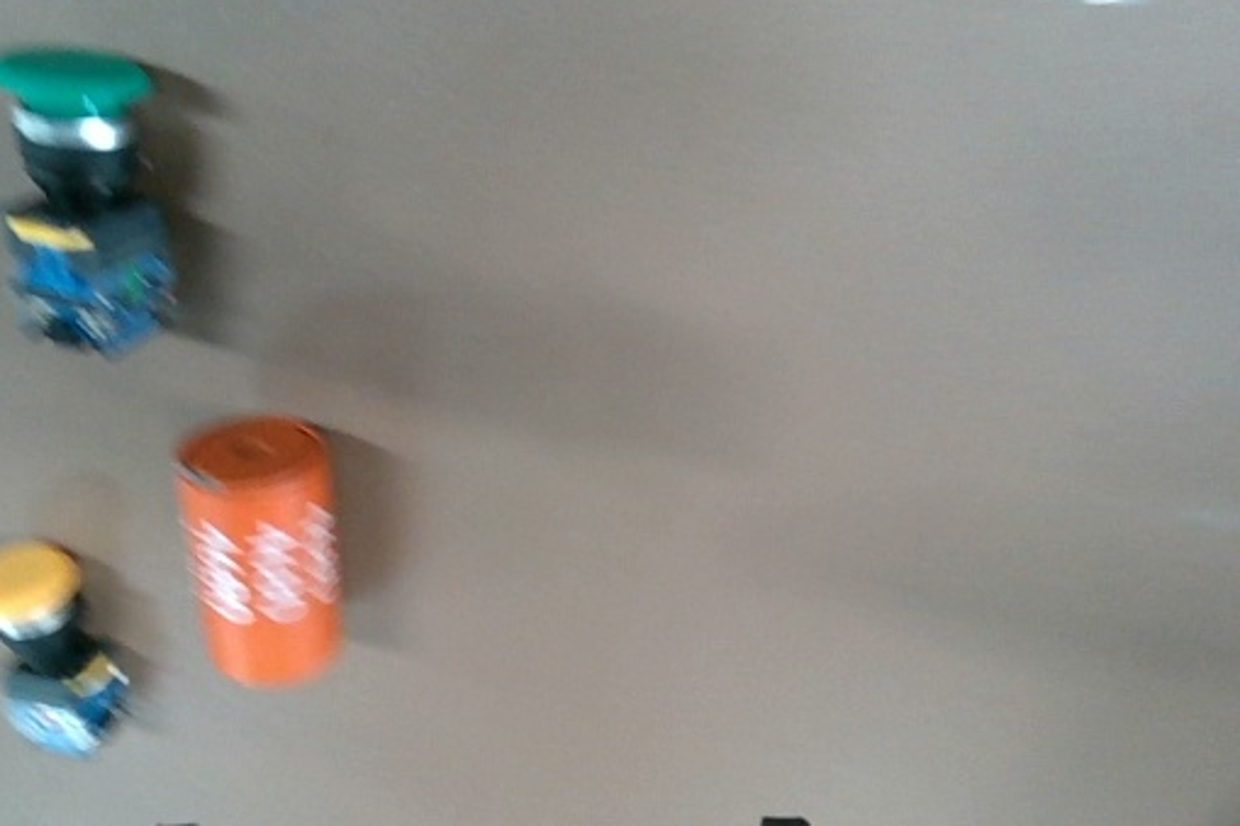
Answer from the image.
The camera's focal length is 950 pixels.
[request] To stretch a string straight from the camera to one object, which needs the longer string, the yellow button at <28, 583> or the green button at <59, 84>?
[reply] The yellow button.
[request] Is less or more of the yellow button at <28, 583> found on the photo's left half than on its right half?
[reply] More.
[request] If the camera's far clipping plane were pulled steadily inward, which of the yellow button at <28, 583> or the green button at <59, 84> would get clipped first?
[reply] The yellow button.
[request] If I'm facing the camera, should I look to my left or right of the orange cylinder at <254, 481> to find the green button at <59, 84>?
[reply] Right.
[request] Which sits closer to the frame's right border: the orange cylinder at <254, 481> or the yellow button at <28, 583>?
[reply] The orange cylinder.
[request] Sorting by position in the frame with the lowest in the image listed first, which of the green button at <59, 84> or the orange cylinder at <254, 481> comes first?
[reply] The orange cylinder.
